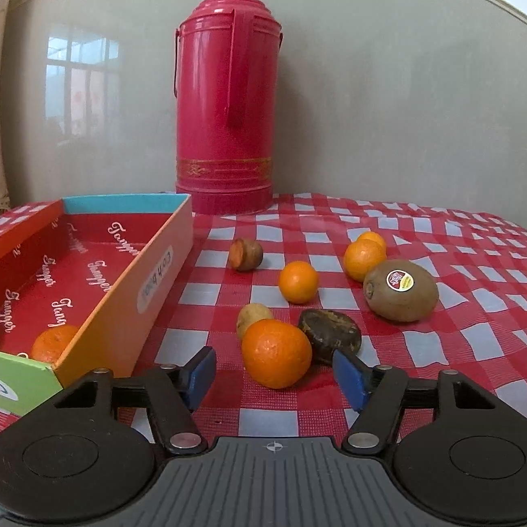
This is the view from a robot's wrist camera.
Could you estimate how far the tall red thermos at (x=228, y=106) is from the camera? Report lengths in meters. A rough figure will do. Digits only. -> 0.31
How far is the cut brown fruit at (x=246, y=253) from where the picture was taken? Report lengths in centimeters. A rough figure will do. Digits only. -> 26
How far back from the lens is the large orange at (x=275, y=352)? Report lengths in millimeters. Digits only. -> 143
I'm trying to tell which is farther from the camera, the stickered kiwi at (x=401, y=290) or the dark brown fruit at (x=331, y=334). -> stickered kiwi
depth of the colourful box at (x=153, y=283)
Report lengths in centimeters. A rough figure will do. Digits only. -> 19
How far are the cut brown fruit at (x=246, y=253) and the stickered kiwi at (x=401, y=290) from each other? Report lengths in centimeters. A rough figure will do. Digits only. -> 13
